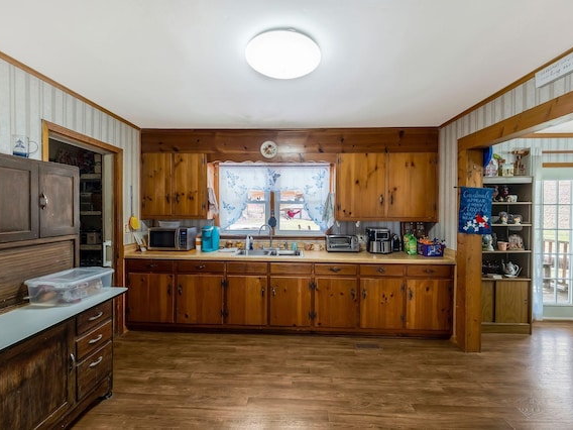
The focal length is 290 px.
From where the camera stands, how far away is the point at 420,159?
3.53m

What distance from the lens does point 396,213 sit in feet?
11.7

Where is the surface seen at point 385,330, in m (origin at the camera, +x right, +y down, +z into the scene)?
(1.11, 1.29, 3.25)

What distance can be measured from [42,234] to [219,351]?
1883 millimetres

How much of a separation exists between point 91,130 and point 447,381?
13.0ft

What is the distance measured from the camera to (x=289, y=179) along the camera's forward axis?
3.89 m

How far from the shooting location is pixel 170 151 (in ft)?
11.9

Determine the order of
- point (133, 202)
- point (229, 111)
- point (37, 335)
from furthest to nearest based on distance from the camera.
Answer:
1. point (133, 202)
2. point (229, 111)
3. point (37, 335)

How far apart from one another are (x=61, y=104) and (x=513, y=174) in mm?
4870

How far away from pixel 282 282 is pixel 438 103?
2.40 metres

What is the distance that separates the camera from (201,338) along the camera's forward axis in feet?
10.5

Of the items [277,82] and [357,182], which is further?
[357,182]

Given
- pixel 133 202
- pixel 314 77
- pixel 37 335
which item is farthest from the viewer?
pixel 133 202

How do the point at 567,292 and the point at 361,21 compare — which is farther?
the point at 567,292

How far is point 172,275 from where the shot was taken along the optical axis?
3307 mm

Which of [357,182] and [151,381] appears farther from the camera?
[357,182]

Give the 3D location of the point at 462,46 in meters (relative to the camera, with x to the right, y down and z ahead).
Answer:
(1.08, -1.04, 1.80)

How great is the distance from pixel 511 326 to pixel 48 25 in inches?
197

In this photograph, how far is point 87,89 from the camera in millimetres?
2429

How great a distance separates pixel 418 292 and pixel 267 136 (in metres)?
2.53

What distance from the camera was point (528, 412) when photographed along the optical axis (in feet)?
6.93

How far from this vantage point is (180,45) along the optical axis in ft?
5.81

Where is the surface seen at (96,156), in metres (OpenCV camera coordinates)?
(-2.26, -0.69, 3.37)
